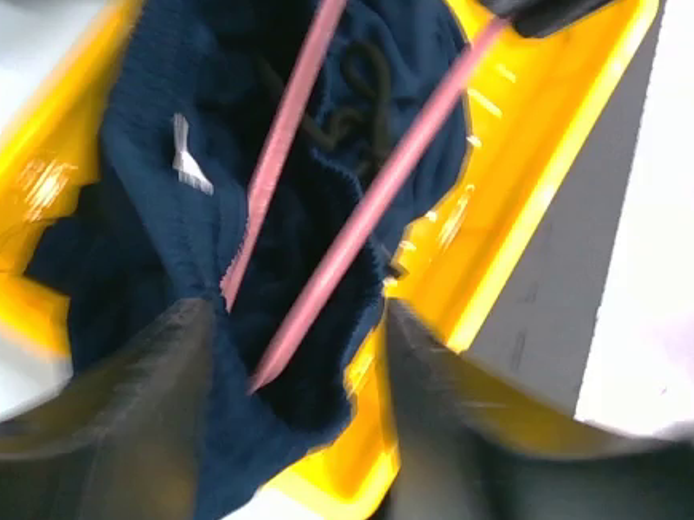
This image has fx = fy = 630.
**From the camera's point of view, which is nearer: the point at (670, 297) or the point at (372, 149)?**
the point at (372, 149)

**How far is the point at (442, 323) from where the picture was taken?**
about 35.8 cm

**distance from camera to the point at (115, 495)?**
about 7.4 cm

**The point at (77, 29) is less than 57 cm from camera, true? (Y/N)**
Y

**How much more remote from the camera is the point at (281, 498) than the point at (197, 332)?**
about 24.1 cm

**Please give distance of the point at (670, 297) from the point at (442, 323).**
about 22.0 cm

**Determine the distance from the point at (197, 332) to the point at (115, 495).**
about 5.7 cm

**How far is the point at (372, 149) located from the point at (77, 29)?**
about 18.1 cm

